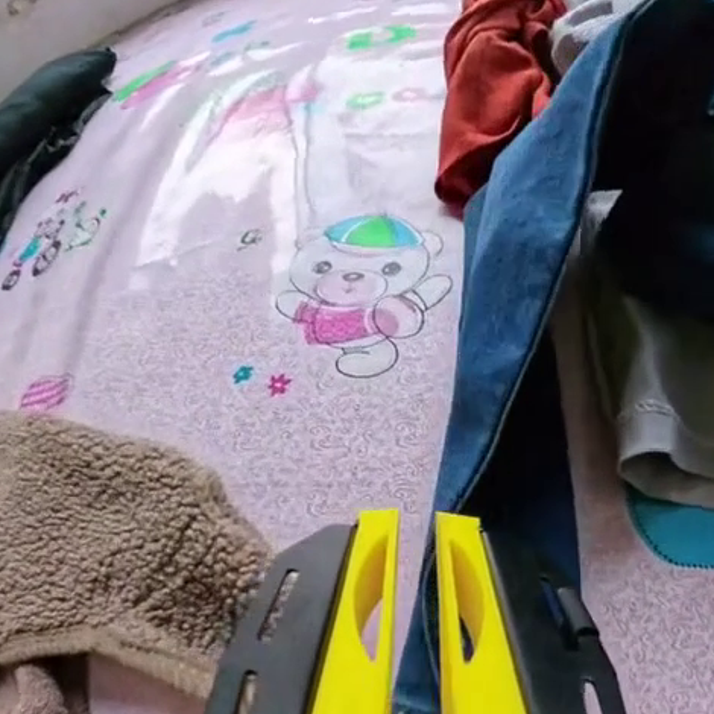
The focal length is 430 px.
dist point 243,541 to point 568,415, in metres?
About 0.181 m

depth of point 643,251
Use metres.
About 0.197 m

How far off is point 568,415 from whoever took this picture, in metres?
About 0.208 m

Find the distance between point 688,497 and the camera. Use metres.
About 0.168 m

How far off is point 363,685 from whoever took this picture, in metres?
About 0.056 m

